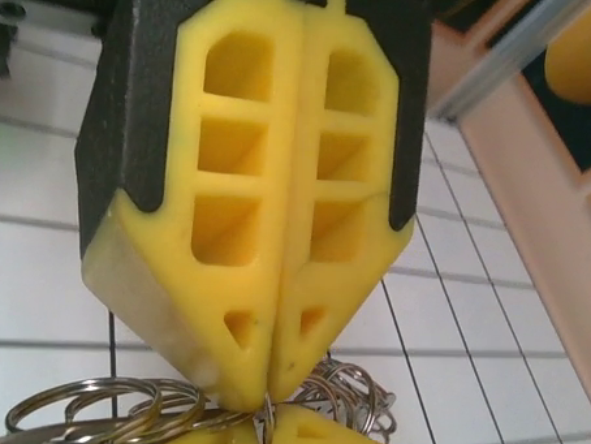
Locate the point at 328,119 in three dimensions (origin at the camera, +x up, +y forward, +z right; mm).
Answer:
(16, 83, 5)

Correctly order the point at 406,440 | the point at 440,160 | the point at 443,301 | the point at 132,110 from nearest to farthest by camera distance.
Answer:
the point at 132,110 < the point at 406,440 < the point at 443,301 < the point at 440,160

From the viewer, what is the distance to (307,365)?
83 mm

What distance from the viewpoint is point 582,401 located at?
2.155 feet

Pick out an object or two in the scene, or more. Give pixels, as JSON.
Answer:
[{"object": "keyring", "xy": [116, 404]}]

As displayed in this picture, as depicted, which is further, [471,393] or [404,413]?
[471,393]

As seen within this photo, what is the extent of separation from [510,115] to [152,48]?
2.957ft

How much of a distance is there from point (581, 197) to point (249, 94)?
31.36 inches

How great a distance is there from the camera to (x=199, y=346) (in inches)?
2.97

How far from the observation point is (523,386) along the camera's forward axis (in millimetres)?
609

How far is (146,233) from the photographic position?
68 millimetres

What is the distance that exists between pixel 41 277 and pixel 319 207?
1.108ft

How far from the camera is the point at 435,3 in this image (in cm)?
77.7

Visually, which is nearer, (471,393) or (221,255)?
(221,255)

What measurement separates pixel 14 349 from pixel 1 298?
0.125ft

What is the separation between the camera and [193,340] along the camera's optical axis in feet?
0.25

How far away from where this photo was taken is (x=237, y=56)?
0.08 m

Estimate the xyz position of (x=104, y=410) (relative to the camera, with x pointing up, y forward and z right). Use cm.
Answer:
(-12.9, 33.5, -13.0)
